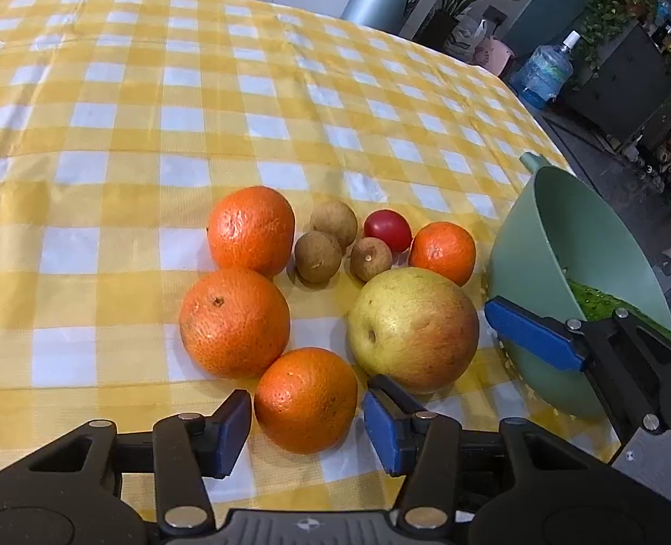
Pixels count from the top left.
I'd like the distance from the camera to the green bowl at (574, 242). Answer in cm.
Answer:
32.5
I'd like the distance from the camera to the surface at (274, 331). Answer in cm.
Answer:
15.9
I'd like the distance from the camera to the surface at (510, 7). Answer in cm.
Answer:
190.9
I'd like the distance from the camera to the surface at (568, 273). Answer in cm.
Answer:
33.6
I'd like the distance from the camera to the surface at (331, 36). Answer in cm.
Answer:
42.7
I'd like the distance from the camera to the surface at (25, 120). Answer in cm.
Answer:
19.7
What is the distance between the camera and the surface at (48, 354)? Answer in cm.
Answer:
14.0
